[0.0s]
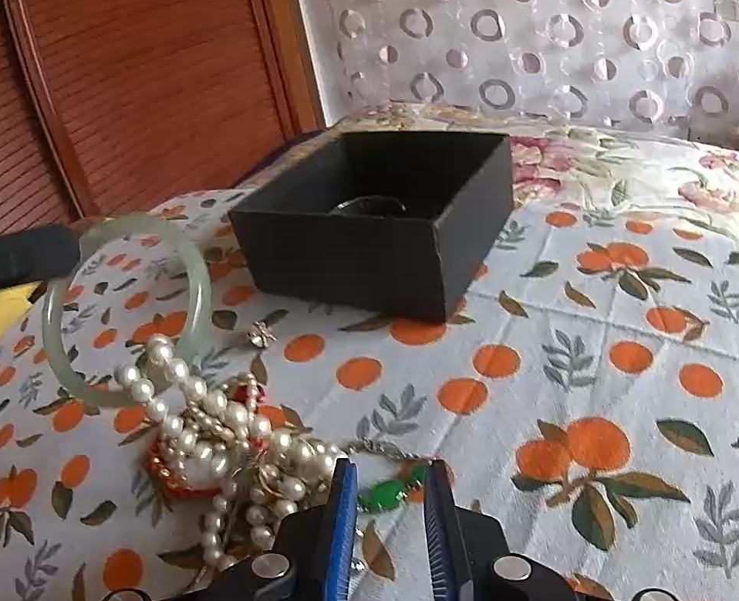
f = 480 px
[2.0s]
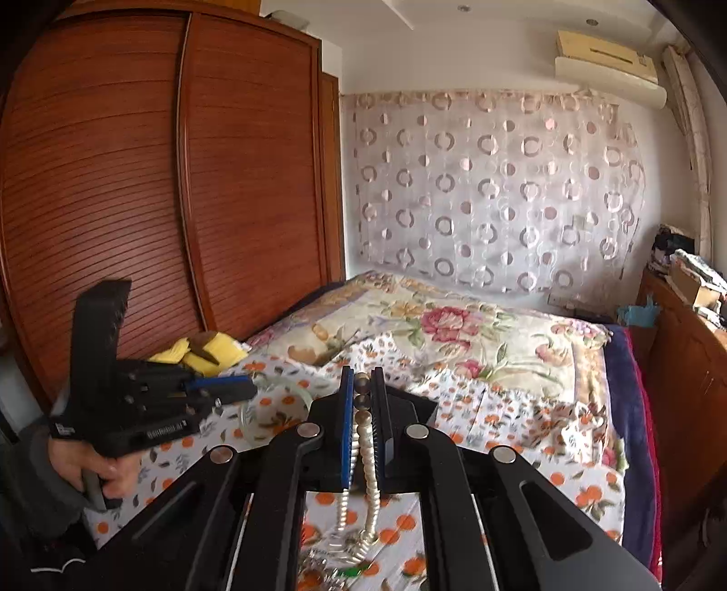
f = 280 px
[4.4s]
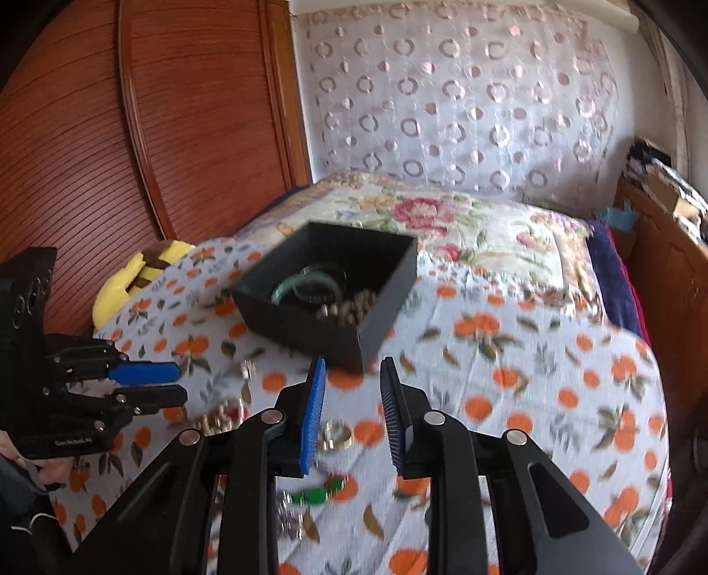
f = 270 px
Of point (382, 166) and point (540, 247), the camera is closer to point (540, 247).
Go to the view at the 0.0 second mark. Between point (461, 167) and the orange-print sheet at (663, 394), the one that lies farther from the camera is point (461, 167).
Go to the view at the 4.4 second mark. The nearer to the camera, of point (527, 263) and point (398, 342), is point (398, 342).
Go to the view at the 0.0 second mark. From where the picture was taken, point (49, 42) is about 68 cm away.
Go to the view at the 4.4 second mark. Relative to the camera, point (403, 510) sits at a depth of 12 cm.
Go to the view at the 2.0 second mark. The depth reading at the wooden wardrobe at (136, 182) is 60 cm.
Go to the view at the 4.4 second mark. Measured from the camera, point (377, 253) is 27 cm away.
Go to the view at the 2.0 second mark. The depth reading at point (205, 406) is 17 cm.
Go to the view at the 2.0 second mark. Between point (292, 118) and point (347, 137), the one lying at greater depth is point (347, 137).
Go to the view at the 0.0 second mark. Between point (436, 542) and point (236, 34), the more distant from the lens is point (236, 34).
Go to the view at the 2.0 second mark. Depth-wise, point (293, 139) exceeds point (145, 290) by 36 cm.
